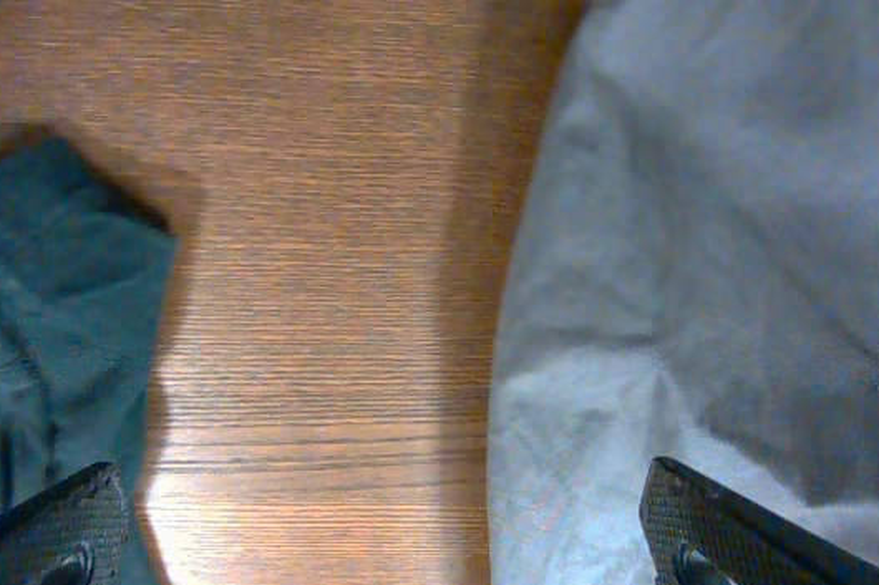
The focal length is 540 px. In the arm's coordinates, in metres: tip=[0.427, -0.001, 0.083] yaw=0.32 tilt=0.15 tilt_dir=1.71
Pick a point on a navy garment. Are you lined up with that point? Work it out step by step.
Navy garment: at (12, 259)
Where the gripper would land: (378, 315)
Offset right in the image ≈ -0.103 m
Offset up in the image ≈ 0.025 m
Image right, in the arm's axes = (cos(yaw), sin(yaw)) = (cos(0.32), sin(0.32)) = (0.949, 0.315)
Image up, in the arm's axes = (-sin(yaw), cos(yaw)) = (-0.315, 0.949)
Move = offset right × image right + offset up × image up = -0.103 × (0.949, 0.315) + 0.025 × (-0.315, 0.949) = (-0.106, -0.009) m
Goal = tip + move = (0.427, -0.001) + (-0.106, -0.009) = (0.321, -0.010) m
Distance to move = √((-0.106)² + (-0.009)²) = 0.106 m
Lined up (within 0.02 m)? 0.106 ≥ 0.02, so no
